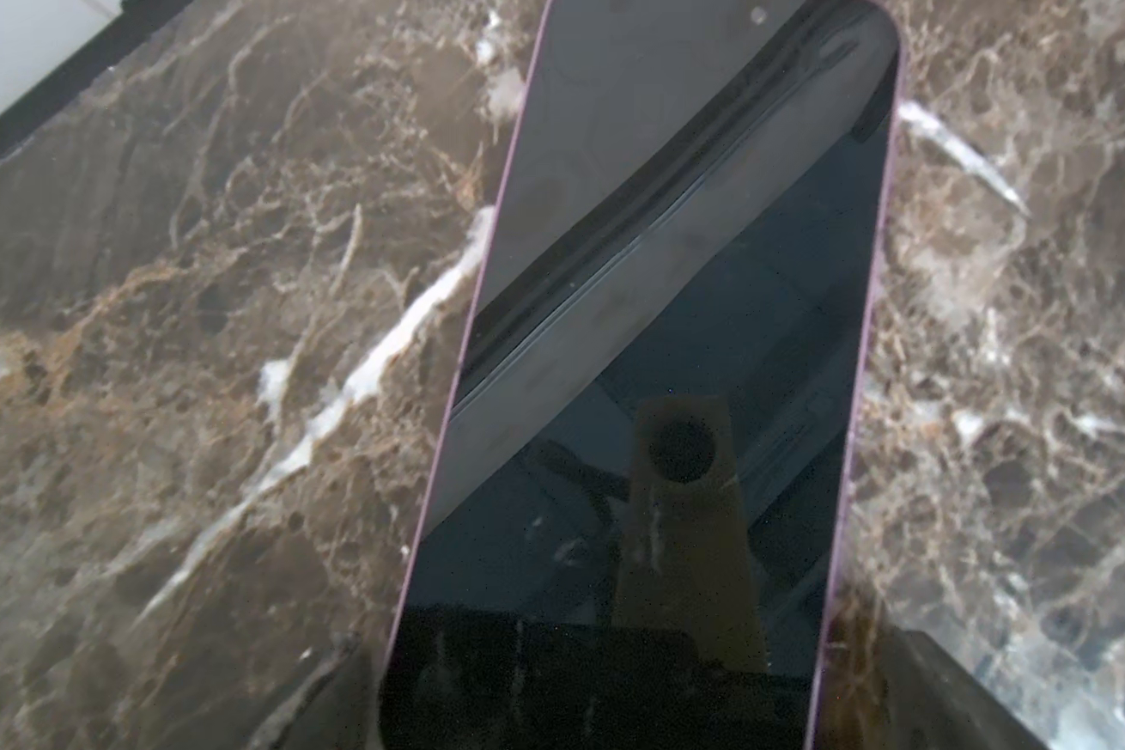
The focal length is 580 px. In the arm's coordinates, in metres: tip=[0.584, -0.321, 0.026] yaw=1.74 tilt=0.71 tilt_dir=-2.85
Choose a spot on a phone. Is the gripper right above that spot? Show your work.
Phone: at (686, 319)
Spot straight below the gripper: (628, 656)
Offset right in the picture ≈ 0.012 m
Offset up in the picture ≈ 0.057 m
Picture right, in the arm's axes = (cos(yaw), sin(yaw)) = (cos(1.74), sin(1.74)) = (-0.168, 0.986)
Picture up, in the arm's axes = (-sin(yaw), cos(yaw)) = (-0.986, -0.168)
Move = offset right × picture right + offset up × picture up = 0.012 × (-0.168, 0.986) + 0.057 × (-0.986, -0.168) = (-0.058, 0.002) m
Goal = tip + move = (0.584, -0.321) + (-0.058, 0.002) = (0.526, -0.319) m
Length of the move = √((-0.058)² + 0.002²) = 0.058 m
Lined up (within 0.02 m)? 0.058 ≥ 0.02, so no
